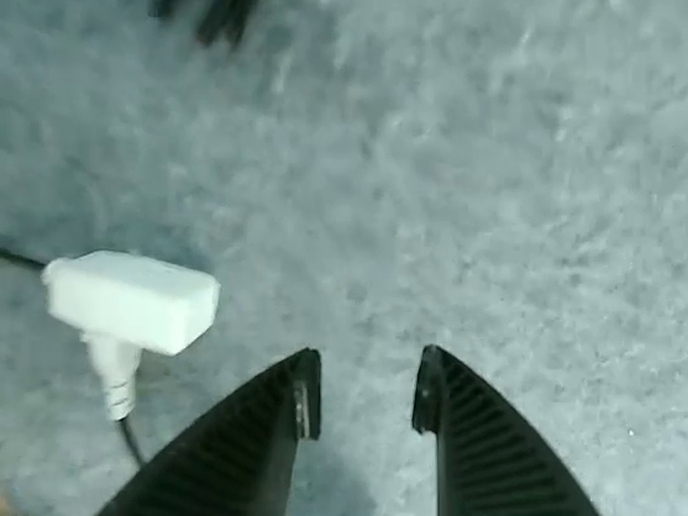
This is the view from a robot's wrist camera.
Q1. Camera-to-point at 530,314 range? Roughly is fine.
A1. I'd say 8 inches.

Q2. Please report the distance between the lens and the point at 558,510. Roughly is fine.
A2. Approximately 3 inches.

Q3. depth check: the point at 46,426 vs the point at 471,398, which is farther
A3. The point at 46,426 is the more distant one.

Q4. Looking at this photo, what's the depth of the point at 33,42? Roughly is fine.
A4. Roughly 7 inches from the viewpoint.

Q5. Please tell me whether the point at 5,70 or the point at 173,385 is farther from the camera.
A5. The point at 173,385, by depth.

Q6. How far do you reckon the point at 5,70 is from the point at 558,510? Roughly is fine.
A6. Looks like 8 inches.

